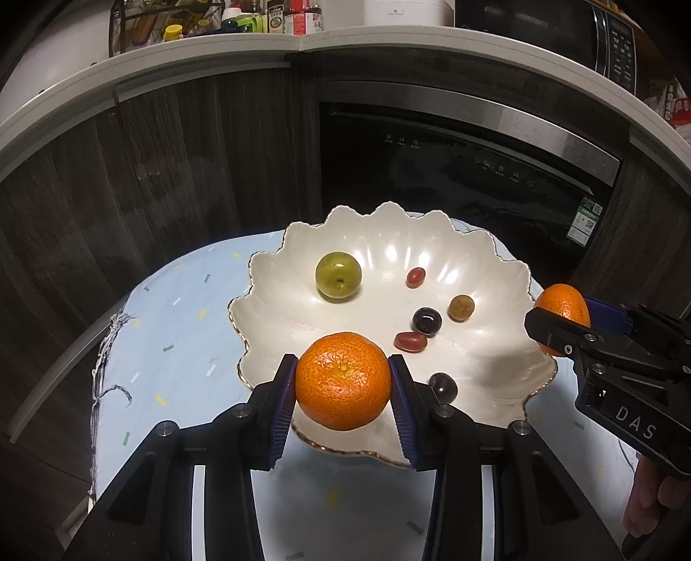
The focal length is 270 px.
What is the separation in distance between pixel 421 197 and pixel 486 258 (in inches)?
10.58

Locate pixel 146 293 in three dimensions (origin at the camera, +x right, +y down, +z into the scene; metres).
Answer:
(-0.271, 0.000, 0.297)

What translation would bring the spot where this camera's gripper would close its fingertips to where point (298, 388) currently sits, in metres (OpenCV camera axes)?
(-0.018, 0.005, -0.026)

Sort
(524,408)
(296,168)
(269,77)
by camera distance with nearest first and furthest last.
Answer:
(524,408) → (269,77) → (296,168)

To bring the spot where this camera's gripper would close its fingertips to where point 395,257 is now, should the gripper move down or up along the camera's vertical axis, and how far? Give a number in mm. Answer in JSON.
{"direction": "up", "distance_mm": 78}

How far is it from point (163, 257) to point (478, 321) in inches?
19.88

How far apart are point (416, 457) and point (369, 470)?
135 mm

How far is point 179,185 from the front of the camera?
369mm

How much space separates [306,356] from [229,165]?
0.468m

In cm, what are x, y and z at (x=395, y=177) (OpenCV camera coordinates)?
(11.0, -23.5, 49.3)

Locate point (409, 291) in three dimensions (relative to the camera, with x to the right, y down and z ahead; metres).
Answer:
(0.077, -0.003, 0.296)

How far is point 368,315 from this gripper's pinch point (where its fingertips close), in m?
0.146

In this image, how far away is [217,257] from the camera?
13.87 inches

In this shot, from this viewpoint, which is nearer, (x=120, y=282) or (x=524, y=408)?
(x=524, y=408)

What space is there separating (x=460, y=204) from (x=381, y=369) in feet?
1.454

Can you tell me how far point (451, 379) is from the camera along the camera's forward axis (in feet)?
0.638

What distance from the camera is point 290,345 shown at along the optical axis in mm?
235

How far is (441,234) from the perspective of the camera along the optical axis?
0.299 m

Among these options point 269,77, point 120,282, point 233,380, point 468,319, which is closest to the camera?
point 233,380

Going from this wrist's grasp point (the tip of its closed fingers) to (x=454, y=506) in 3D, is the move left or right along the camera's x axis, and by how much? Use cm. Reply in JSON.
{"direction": "right", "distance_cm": 2.6}

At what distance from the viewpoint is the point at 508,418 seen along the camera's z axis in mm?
140

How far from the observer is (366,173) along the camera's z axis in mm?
527

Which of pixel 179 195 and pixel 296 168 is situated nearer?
pixel 179 195

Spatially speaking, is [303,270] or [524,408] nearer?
[524,408]

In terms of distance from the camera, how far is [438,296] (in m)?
0.289

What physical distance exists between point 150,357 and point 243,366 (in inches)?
6.25

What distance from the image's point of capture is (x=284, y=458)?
177 millimetres
